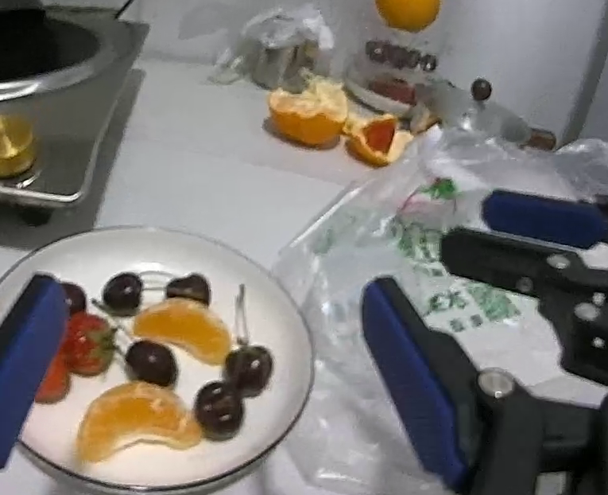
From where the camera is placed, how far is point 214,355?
272 millimetres

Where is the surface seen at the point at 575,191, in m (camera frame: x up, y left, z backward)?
(0.039, -0.255, -0.401)

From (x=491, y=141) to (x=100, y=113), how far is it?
32.1 cm

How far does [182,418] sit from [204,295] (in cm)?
8.9

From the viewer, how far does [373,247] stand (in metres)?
0.38

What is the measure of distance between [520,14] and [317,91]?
548mm

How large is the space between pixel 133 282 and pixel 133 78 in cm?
43.2

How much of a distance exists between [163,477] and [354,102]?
617 mm

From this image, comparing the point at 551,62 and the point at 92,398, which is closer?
the point at 92,398

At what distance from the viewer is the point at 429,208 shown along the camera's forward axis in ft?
1.33

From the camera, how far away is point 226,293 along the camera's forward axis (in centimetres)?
31.2

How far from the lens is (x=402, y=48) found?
650mm

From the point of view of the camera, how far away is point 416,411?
91mm

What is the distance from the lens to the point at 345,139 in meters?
0.59

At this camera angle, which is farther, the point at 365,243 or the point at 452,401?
the point at 365,243

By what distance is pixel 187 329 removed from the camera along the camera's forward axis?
26.9 cm

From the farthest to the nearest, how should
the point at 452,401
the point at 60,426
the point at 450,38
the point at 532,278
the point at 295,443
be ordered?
the point at 450,38 > the point at 295,443 > the point at 60,426 > the point at 532,278 > the point at 452,401

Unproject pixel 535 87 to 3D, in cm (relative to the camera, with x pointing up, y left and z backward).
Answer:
(31.1, -51.1, -92.5)

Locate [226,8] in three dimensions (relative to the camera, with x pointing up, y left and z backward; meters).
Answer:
(0.362, 0.110, -0.672)

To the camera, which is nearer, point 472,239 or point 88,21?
point 472,239

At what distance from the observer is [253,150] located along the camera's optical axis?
1.698 ft

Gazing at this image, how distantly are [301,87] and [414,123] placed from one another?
151mm

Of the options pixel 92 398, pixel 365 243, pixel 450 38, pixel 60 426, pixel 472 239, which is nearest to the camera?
pixel 472 239
